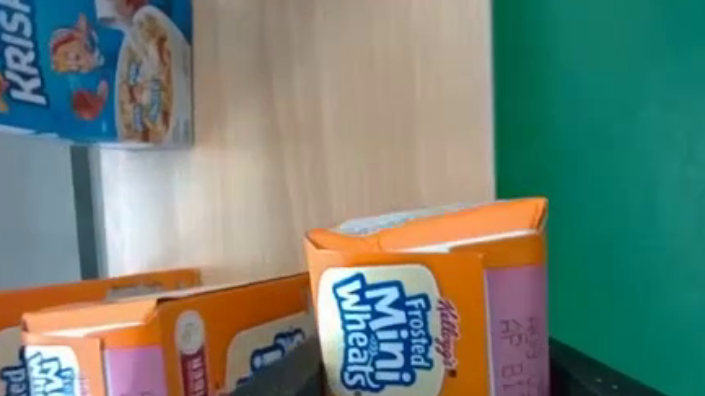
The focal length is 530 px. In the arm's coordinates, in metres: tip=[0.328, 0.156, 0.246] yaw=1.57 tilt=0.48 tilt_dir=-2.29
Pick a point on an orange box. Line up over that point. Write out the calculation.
Orange box: at (429, 277)
Spot straight below the gripper: (432, 357)
Error right in the picture: about 0.008 m
Error up in the picture: about 0.018 m
Picture right, in the arm's axes = (cos(yaw), sin(yaw)) = (cos(1.57), sin(1.57)) = (0.001, 1.000)
Picture up, in the arm's axes = (-sin(yaw), cos(yaw)) = (-1.000, 0.001)
Move = error right * picture right + error up * picture up = 0.008 * (0.001, 1.000) + 0.018 * (-1.000, 0.001) = (-0.018, 0.008) m
New position = tip + move = (0.328, 0.156) + (-0.018, 0.008) = (0.310, 0.164) m
Distance to move = sqrt((-0.018)^2 + 0.008^2) = 0.01970 m
Already lined up (within 0.02 m)? 0.01970 < 0.02, so yes
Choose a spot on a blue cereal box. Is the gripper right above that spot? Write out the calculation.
Blue cereal box: at (23, 49)
Spot straight below the gripper: (432, 357)
Error right in the picture: about -0.140 m
Error up in the picture: about 0.087 m
Picture right, in the arm's axes = (cos(yaw), sin(yaw)) = (cos(1.57), sin(1.57)) = (0.001, 1.000)
Picture up, in the arm's axes = (-sin(yaw), cos(yaw)) = (-1.000, 0.001)
Move = error right * picture right + error up * picture up = -0.140 * (0.001, 1.000) + 0.087 * (-1.000, 0.001) = (-0.087, -0.140) m
New position = tip + move = (0.328, 0.156) + (-0.087, -0.140) = (0.241, 0.016) m
Distance to move = sqrt((-0.087)^2 + (-0.140)^2) = 0.165 m
Lined up (within 0.02 m)? 0.165 >= 0.02, so no
